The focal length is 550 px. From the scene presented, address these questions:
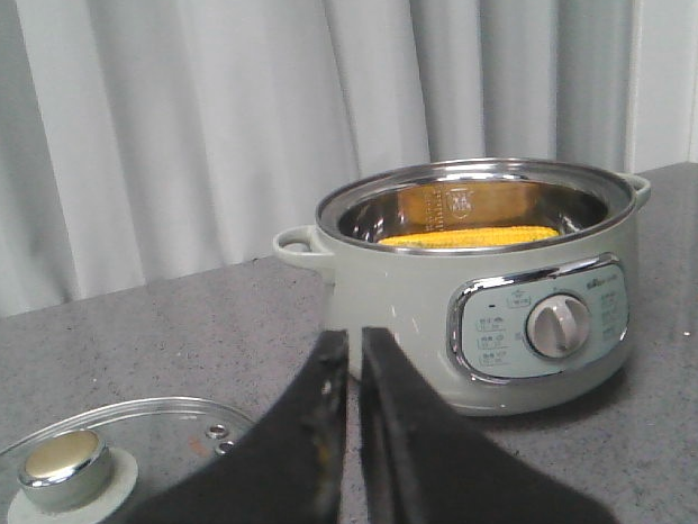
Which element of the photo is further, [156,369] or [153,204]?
[153,204]

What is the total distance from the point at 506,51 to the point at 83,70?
55.2cm

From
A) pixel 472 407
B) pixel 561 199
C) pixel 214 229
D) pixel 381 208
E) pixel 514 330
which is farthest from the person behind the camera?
pixel 214 229

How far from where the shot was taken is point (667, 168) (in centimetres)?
90.8

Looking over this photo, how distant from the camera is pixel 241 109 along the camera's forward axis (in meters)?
0.659

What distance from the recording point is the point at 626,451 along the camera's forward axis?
358 mm

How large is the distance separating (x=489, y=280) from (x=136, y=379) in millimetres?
342

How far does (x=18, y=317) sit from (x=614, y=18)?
89.2 cm

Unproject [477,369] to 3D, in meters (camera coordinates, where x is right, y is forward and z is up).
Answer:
(0.079, 0.346, -0.066)

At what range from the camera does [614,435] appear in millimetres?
371

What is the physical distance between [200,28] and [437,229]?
0.358 metres

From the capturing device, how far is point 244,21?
2.032 ft

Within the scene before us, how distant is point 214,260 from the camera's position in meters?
0.737

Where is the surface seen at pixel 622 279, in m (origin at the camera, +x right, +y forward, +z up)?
(0.172, 0.351, -0.011)

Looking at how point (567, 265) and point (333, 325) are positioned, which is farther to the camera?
point (333, 325)

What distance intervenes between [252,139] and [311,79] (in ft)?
0.339

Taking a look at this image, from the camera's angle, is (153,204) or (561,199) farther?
(153,204)

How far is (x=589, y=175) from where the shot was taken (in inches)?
17.97

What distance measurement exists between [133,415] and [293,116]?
14.95 inches

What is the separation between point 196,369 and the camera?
0.512m

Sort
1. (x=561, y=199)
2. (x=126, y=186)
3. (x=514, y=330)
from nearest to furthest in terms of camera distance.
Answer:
1. (x=514, y=330)
2. (x=561, y=199)
3. (x=126, y=186)

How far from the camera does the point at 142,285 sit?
71.0 cm

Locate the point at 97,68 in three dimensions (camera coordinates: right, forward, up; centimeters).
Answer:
(-26.9, 59.1, 20.8)
